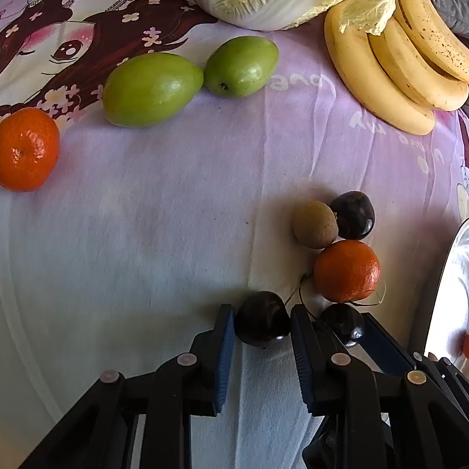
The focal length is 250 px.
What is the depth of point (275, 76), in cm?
14.6
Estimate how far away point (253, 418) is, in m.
0.12
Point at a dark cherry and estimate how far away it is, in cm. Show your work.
Position in the image: (262, 320)
Endpoints: (248, 296), (272, 343)
Apparent size = sqrt((272 - 248)^2 + (343 - 296)^2) = 53 px
Physical size: about 2.6 cm
Distance = focal length * physical size / apparent size = 250 * 2.6 / 53 = 12.3 cm
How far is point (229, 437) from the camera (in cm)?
11.6
